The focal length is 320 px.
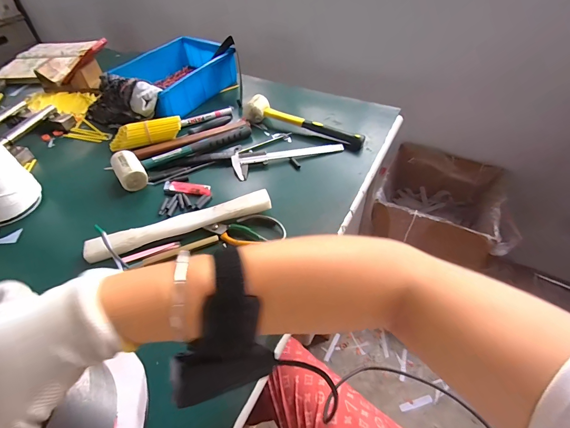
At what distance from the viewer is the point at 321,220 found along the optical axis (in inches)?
24.91

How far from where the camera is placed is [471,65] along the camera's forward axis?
118.4 cm

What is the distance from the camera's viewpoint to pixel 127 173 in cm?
58.3

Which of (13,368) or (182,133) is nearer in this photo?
(13,368)

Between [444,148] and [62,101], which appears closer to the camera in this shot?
[62,101]

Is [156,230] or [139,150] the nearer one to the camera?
[156,230]

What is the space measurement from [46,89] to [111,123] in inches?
12.06

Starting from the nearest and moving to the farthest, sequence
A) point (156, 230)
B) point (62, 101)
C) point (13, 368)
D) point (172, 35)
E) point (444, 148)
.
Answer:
point (13, 368)
point (156, 230)
point (62, 101)
point (444, 148)
point (172, 35)

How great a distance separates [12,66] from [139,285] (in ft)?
4.085

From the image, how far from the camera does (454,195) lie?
1.232 m

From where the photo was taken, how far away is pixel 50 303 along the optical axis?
0.160 metres

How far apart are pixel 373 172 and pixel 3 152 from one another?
672 millimetres

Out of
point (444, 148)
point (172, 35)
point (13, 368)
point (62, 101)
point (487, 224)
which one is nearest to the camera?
point (13, 368)

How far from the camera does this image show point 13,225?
1.875 feet

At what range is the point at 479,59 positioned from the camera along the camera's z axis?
1148mm

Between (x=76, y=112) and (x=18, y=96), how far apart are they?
263 mm

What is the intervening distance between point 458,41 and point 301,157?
0.920 meters

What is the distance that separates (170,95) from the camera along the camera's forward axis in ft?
2.411

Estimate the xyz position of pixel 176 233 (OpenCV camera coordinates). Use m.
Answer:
(-0.176, 0.032, 0.515)

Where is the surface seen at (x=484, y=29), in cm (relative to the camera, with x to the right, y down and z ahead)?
(65.9, -60.7, 104.8)

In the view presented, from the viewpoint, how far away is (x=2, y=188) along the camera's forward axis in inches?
21.85

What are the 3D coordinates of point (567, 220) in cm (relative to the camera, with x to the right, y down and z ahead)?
(102.9, 2.2, 116.1)

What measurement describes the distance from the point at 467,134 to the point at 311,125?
3.071 feet
